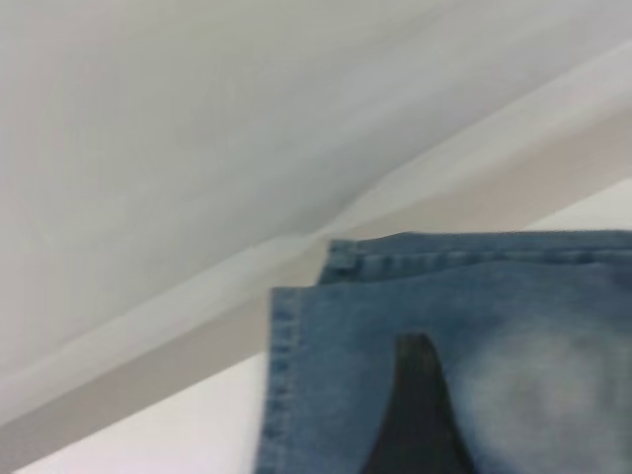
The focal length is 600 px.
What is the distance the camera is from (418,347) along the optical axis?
123 millimetres

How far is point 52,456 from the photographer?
1.431 ft

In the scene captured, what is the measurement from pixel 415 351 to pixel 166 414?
0.35 metres

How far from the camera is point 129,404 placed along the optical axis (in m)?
0.44

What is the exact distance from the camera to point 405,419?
0.306 ft

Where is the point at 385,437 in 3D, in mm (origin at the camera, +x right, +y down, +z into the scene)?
(9, 28, 89)

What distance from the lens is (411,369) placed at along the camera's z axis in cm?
11.0

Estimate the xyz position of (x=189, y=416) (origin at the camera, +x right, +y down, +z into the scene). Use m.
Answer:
(-0.093, 0.120, 0.425)

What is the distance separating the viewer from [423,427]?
0.09 meters

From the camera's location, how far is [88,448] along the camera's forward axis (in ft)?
1.42

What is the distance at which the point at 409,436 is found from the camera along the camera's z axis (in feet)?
0.29

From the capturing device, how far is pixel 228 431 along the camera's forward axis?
417mm

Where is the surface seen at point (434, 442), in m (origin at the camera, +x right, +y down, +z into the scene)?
(0.016, 0.028, 0.086)
